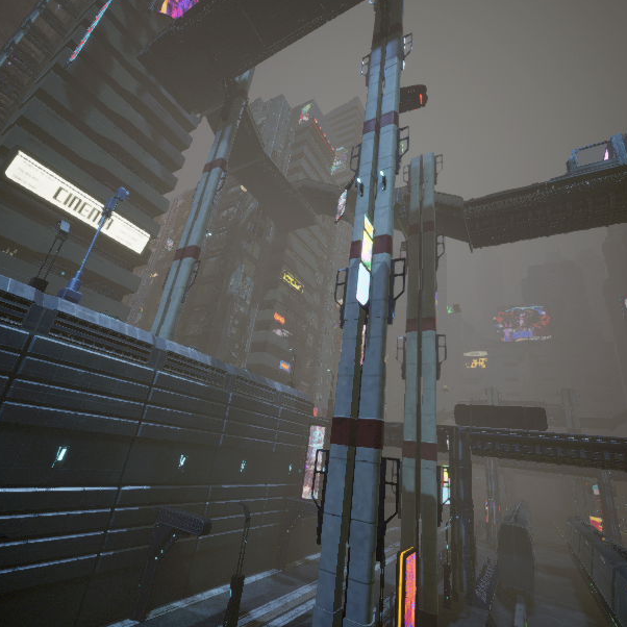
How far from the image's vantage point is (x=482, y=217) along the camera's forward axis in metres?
28.6

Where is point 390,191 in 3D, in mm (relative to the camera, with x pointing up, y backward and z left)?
(6525, -17819, -4120)

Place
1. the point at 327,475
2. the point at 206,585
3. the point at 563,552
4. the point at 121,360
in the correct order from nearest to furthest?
the point at 327,475, the point at 121,360, the point at 206,585, the point at 563,552

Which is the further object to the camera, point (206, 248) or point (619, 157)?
point (206, 248)

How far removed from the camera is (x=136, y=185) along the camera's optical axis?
1257 inches

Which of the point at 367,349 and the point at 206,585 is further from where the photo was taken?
the point at 206,585

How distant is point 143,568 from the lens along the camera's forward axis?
17.2m

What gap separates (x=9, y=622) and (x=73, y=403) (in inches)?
326

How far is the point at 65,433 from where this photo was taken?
50.2 feet

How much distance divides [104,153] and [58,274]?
11.3 meters

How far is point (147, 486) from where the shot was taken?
18.1 metres

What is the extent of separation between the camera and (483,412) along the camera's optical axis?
3200 centimetres

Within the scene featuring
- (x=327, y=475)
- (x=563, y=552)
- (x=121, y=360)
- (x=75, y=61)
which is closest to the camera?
(x=327, y=475)

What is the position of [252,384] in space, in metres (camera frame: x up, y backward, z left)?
(-5.67, -26.42, 4.78)

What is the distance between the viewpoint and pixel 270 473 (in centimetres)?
2674

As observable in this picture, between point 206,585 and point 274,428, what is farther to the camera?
point 274,428

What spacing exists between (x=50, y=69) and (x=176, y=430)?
101ft

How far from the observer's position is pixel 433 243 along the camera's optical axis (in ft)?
90.7

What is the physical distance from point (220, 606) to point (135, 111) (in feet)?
132

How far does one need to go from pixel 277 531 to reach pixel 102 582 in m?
13.6

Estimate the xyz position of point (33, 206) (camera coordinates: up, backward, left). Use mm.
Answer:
(7736, -24914, 20286)

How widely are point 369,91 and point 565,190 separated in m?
16.7

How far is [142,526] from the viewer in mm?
17610
